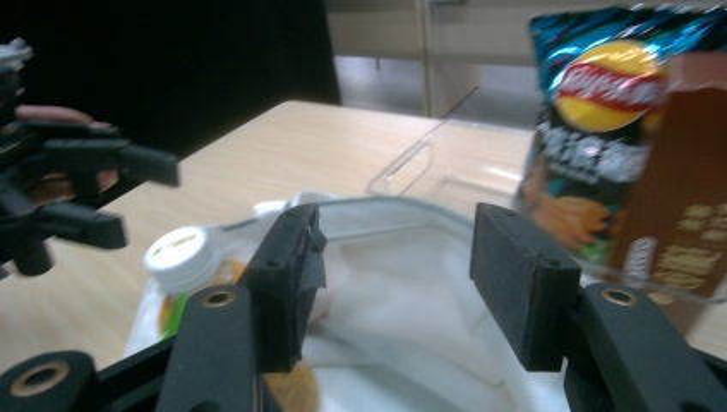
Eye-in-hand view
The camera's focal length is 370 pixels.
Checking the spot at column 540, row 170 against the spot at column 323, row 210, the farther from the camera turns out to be the spot at column 540, row 170.
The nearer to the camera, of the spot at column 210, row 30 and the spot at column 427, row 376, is the spot at column 427, row 376.
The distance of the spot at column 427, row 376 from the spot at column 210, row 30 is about 148 cm.
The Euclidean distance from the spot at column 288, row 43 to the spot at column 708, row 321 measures 159 cm.
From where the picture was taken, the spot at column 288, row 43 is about 155 cm away.
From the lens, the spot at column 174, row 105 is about 135 cm away.
